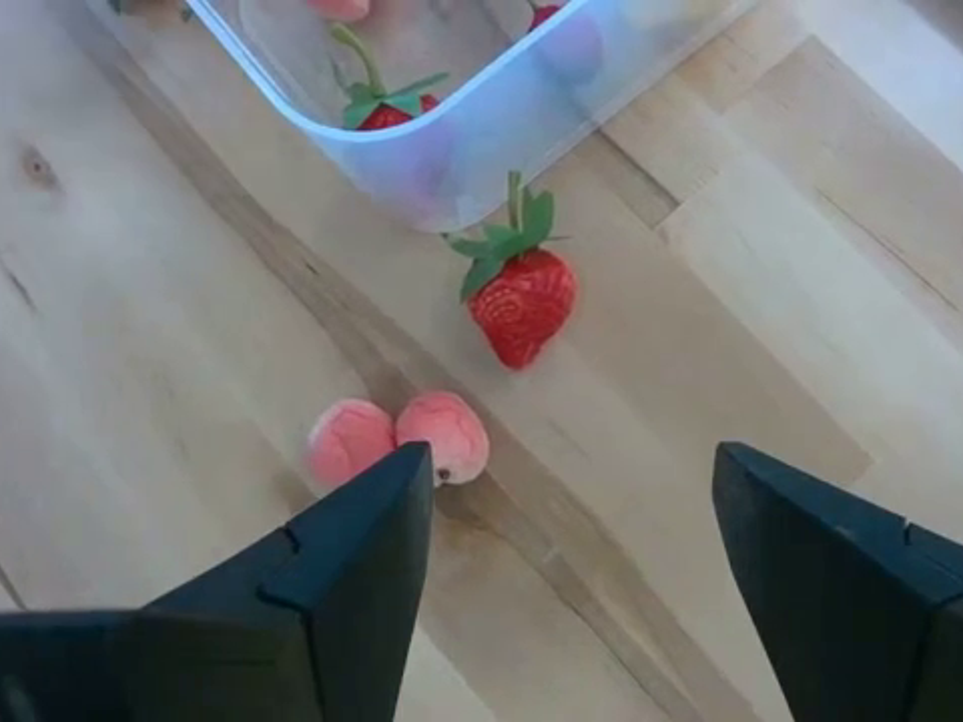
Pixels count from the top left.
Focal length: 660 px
(1) If a printer prints this photo starting from its top edge, which of the strawberry at (x=520, y=281) or the tupperware gets printed first?
Solution: the tupperware
(2) Rejecting the object shown lower in the frame, which of the tupperware or the strawberry at (x=520, y=281) would be chosen?
Solution: the tupperware
